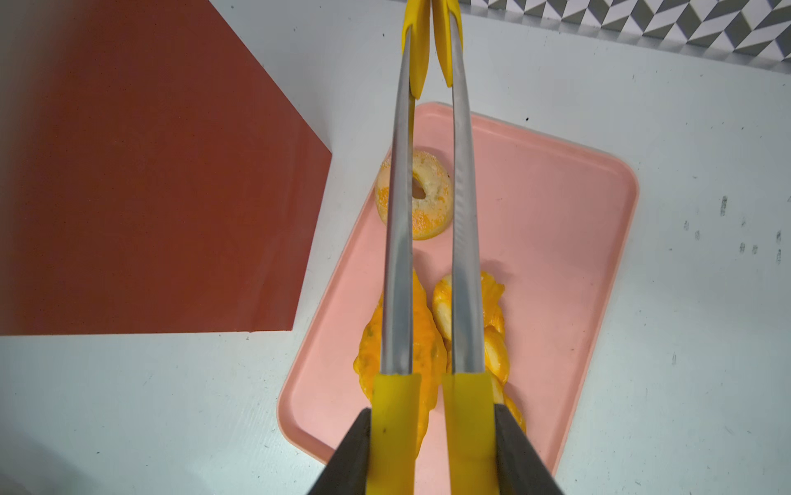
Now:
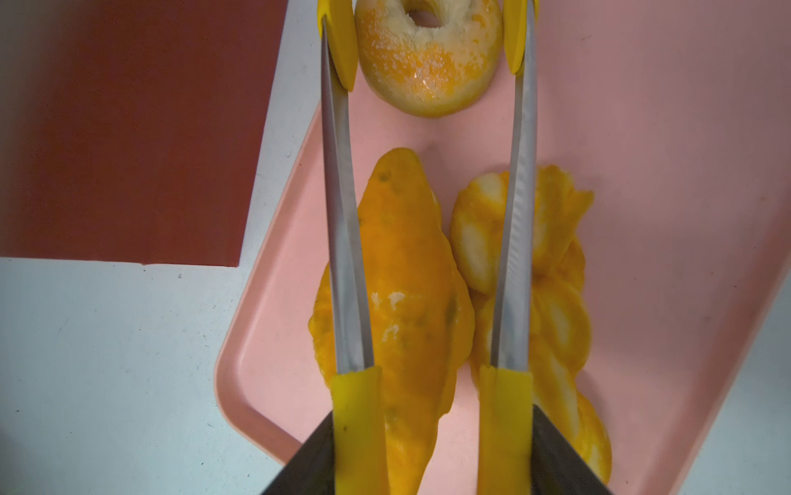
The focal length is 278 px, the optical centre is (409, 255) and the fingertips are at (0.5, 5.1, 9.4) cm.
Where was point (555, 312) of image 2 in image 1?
[489, 350]
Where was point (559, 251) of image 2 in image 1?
[489, 315]
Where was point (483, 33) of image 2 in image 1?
[443, 205]
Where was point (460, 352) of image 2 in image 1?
[440, 373]
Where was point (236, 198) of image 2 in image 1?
[296, 286]
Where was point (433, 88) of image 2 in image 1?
[418, 229]
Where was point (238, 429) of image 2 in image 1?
[293, 442]
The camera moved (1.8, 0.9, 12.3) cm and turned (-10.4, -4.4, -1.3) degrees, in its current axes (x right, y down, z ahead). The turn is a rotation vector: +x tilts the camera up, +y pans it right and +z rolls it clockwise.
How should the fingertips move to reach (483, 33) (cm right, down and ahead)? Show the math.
In image 1: (443, 205)
Lens distortion: small
With the camera's turn undone = (443, 205) rotated by (10.4, 4.4, 1.3) degrees = (469, 151)
Shift in y = 151 - 33 = 118 px
Pixels from centre = 151 - 255 = -104 px
Depth = (focal length * move down - pixels from centre * move ahead) / shift = (278 * 0.9 - (-104) * 12.3) / 118 = (250.2 - (-1279.2)) / 118 = 1529.4 / 118 = 13.0 cm
Right of the camera: about 3.4 cm
Down from the camera: about -9.8 cm
Offset = (right, down, depth) - fingertips = (3.4, -9.8, 13.0) - (0.5, 5.1, 9.4) = (2.9, -14.9, 3.6) cm
Between the fingers? no
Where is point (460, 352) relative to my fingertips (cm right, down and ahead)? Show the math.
In image 1: (440, 373)
Lens distortion: small, but non-square pixels can throw off triangulation
Depth by eye: about 13.0 cm
Right of the camera: about 2.4 cm
Down from the camera: about 4.2 cm
Offset = (right, down, depth) - fingertips = (2.4, 4.2, 13.0) - (0.5, 5.1, 9.4) = (1.9, -0.9, 3.6) cm
Between the fingers? no
